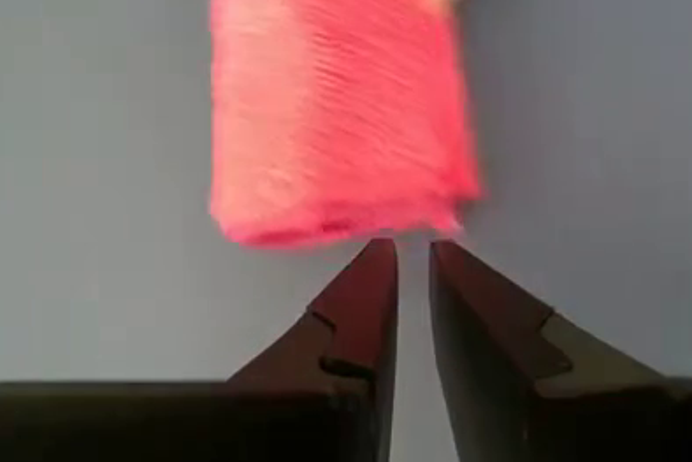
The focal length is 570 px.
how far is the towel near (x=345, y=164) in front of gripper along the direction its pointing 3.2 centimetres
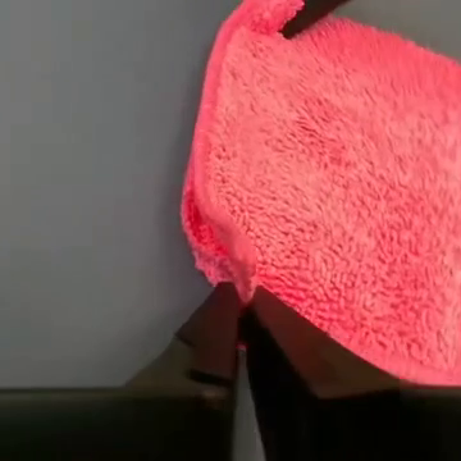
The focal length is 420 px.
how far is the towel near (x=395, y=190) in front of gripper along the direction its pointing 4.6 centimetres
